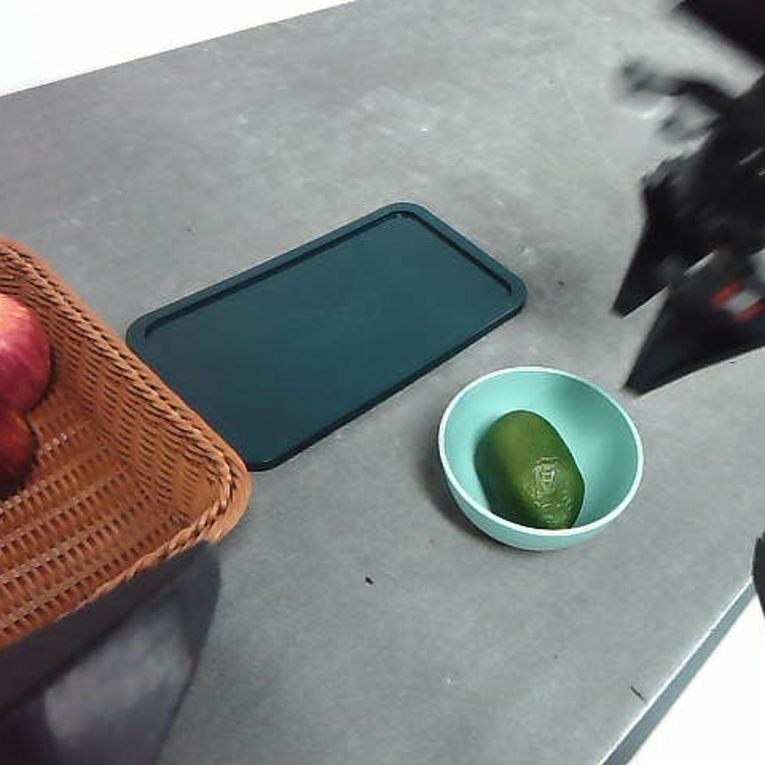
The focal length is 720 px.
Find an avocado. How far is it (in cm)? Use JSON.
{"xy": [533, 482], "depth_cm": 41.9}
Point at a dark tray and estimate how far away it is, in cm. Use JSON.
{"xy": [292, 346], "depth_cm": 51.9}
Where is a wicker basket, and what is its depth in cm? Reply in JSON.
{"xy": [133, 482], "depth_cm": 42.7}
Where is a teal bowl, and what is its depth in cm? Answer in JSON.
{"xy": [596, 429], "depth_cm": 46.0}
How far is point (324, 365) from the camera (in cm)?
51.1
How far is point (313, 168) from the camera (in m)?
0.671
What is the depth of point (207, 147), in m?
0.676
